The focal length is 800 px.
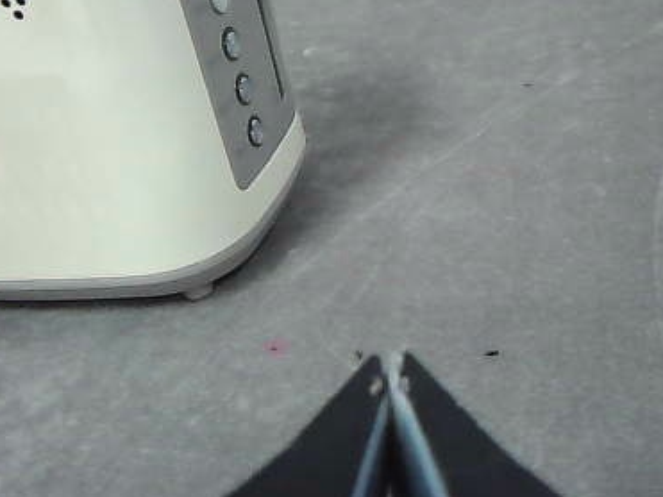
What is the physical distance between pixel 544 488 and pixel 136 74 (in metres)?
0.261

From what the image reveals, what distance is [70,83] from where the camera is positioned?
12.13 inches

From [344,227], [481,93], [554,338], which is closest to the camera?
[554,338]

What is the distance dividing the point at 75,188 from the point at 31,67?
0.174ft

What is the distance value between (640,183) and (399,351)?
0.510 ft

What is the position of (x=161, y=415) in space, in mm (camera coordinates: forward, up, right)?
(319, -64, -65)

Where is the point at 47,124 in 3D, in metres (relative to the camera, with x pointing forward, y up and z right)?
(0.320, 0.048, -0.109)

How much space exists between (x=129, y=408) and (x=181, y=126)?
0.114 metres

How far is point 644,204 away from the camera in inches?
14.41

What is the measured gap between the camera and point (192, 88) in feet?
1.074

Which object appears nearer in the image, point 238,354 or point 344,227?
point 238,354

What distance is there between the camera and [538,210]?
1.251 ft

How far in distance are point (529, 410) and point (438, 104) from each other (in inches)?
10.38

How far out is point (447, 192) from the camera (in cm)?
41.0

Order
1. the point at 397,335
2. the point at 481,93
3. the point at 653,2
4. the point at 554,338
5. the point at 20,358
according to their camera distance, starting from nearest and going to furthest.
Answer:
the point at 554,338
the point at 397,335
the point at 20,358
the point at 481,93
the point at 653,2

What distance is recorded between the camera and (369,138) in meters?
0.478

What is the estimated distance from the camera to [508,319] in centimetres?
32.2

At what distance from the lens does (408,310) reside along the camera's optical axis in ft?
1.118

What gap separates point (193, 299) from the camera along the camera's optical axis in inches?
14.77

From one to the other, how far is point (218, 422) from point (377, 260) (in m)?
0.109

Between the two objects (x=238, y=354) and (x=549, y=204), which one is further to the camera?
(x=549, y=204)

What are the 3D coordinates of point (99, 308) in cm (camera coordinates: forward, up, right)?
(38.8, -2.8, -10.8)

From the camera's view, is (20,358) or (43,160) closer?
(43,160)
